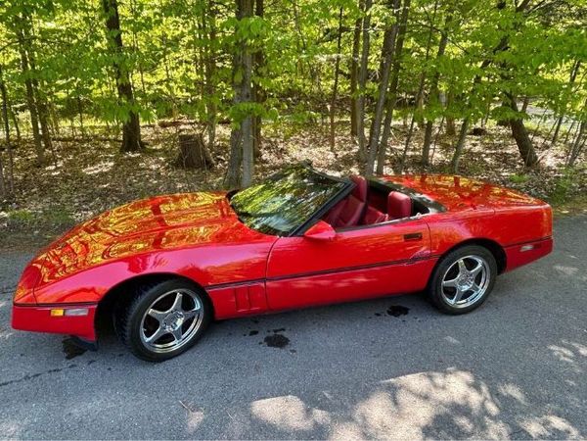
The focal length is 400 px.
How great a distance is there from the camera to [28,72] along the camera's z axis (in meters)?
5.23

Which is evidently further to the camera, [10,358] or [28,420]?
[10,358]

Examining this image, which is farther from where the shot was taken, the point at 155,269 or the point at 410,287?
the point at 410,287

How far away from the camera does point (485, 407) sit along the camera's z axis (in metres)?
2.44

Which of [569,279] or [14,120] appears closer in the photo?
[569,279]

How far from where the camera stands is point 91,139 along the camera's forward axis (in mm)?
11359

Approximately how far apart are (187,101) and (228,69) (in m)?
0.73

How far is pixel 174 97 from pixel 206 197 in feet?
7.46

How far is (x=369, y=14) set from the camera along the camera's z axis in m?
5.75

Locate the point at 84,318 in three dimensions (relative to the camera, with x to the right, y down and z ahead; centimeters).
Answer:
(-134, 62, 258)

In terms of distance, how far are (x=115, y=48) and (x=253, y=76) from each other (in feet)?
5.73

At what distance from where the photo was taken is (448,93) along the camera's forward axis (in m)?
6.80

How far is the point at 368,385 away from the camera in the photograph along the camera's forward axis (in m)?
2.62

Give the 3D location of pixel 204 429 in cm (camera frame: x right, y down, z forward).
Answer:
(-50, 118, 228)

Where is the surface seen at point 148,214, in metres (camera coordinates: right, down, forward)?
(-1.26, -0.06, 3.49)

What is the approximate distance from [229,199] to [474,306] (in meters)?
2.41

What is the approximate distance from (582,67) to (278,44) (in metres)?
6.90

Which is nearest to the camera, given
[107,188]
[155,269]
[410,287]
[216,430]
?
[216,430]

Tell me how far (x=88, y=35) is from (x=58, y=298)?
14.6 feet

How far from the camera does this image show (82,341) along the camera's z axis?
8.78ft

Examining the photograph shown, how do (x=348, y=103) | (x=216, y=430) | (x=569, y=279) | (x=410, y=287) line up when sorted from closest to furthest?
1. (x=216, y=430)
2. (x=410, y=287)
3. (x=569, y=279)
4. (x=348, y=103)

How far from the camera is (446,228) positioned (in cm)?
329

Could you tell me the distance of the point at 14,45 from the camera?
255 inches
